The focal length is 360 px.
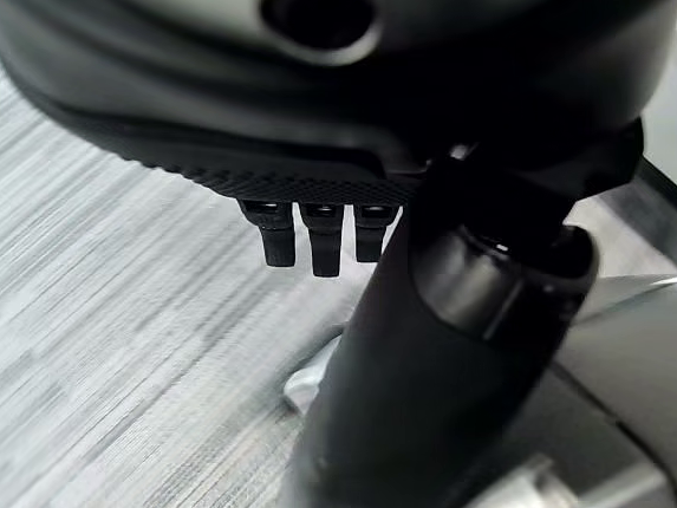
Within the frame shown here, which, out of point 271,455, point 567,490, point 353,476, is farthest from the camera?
point 271,455

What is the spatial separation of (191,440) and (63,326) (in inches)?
10.66

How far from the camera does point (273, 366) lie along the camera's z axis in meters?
0.564

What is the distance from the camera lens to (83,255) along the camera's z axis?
2.035ft

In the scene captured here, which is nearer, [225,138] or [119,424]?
[225,138]

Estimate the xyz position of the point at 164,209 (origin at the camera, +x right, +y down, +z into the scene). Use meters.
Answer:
(-0.290, -0.073, 0.634)

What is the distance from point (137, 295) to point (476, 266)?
646 millimetres

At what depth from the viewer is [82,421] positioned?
0.556 m

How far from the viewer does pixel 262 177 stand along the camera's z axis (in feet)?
0.243

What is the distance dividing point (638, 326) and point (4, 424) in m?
0.780

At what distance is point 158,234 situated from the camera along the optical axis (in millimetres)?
623

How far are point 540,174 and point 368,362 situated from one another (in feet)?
0.157

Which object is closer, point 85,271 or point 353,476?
point 353,476

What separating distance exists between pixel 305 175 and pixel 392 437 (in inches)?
2.15

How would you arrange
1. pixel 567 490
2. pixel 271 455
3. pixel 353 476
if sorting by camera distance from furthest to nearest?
pixel 271 455
pixel 353 476
pixel 567 490

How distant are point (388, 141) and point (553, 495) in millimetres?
68

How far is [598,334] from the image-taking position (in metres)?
0.079

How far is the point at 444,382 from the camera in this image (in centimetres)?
5.9

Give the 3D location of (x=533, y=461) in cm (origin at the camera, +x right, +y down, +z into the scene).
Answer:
(5.0, 5.3, 8.5)

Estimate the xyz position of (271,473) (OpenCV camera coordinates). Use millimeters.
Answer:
(-99, 324, 527)

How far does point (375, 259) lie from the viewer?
6.93 inches

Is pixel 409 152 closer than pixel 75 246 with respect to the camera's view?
Yes

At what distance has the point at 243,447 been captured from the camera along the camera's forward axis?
538 millimetres
